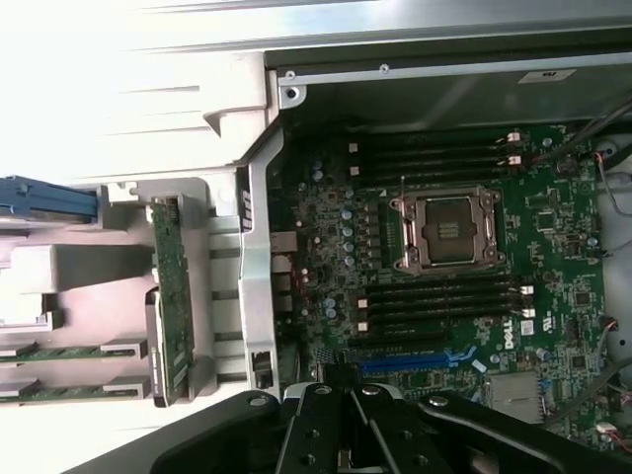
As for the spot at <588, 125> and the spot at <224, 93>, the farther away is the spot at <588, 125>.
As for the spot at <340, 227> and the spot at <454, 106>, the farther away is the spot at <340, 227>.
The distance of the motherboard located at <327, 212> from the processor socket located at <444, 229> is about 0.108 metres.
The camera depth at the motherboard located at <327, 212> is 0.354 metres.
Relative to the camera, the spot at <185, 380> sits at a depth of 0.327 metres.
The camera sees the processor socket located at <444, 229> at a depth of 0.353 metres.
Seen from the camera, the spot at <268, 26> lies at a depth of 0.369 metres.
